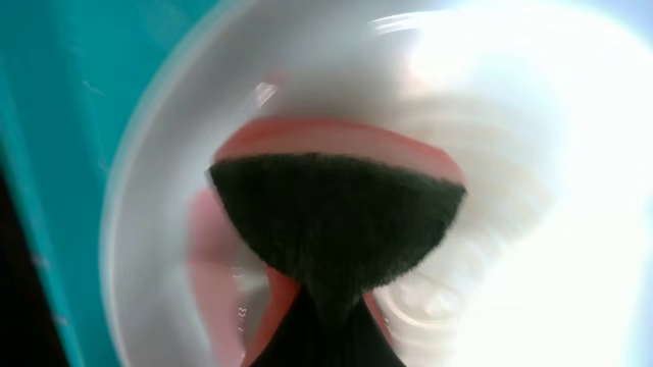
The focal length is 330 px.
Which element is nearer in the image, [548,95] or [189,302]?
[548,95]

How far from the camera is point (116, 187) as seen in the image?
10.5 cm

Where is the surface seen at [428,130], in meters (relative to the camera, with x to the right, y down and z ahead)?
(0.029, -0.015, 0.095)

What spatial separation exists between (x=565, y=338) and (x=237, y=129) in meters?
0.13

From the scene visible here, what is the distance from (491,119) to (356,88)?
0.129 feet

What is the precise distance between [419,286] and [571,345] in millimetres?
57

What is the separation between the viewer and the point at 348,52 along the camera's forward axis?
86 mm

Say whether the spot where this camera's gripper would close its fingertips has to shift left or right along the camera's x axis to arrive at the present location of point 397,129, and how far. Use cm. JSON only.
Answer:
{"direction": "right", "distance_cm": 2.1}

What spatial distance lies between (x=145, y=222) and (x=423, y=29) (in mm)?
101

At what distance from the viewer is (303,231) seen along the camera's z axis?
74mm

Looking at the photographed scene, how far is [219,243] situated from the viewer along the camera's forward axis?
10.6 cm

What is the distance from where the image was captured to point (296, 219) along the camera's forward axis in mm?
74

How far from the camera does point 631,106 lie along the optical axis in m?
0.09

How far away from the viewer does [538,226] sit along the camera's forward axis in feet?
0.34

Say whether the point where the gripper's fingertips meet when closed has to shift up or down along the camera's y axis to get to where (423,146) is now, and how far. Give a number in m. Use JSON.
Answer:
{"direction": "up", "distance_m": 0.045}

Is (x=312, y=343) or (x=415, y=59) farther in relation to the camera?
(x=415, y=59)

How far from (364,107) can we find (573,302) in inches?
3.69

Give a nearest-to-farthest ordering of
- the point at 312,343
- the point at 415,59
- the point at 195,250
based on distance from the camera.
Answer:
the point at 312,343 < the point at 415,59 < the point at 195,250

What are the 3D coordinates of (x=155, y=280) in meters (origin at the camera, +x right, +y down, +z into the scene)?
(-0.059, 0.033, 0.112)

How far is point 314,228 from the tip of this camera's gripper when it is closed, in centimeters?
3.2

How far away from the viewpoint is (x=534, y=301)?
10.8cm

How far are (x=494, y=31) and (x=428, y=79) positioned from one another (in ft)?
0.07

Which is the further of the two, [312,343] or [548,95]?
[548,95]

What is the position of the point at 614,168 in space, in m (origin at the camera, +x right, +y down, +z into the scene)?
(0.083, -0.005, 0.096)

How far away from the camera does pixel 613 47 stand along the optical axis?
84mm

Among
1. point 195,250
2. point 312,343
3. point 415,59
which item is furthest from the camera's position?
point 195,250

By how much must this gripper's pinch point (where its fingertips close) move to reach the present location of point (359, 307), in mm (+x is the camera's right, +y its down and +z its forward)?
(8, -5, -18)
